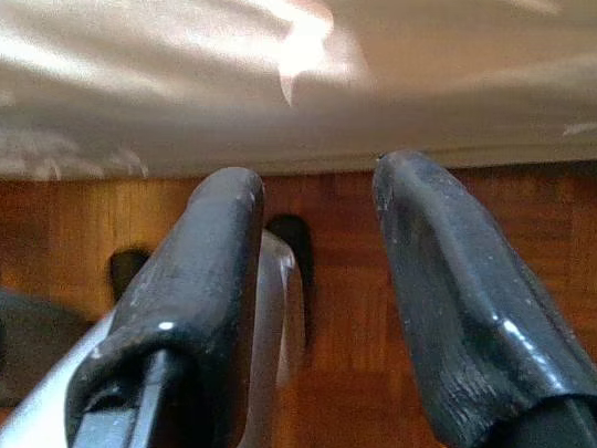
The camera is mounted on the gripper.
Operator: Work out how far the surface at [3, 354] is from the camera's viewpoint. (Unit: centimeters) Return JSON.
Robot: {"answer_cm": 33.0}
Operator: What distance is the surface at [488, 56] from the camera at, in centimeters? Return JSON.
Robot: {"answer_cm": 21.4}
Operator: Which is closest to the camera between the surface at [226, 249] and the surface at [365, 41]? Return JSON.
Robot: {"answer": "surface at [226, 249]"}
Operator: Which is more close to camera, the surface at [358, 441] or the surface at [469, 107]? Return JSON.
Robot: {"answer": "surface at [469, 107]"}
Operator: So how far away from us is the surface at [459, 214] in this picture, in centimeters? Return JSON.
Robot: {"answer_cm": 6.7}
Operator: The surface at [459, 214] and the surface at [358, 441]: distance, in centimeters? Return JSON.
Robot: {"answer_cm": 73.2}
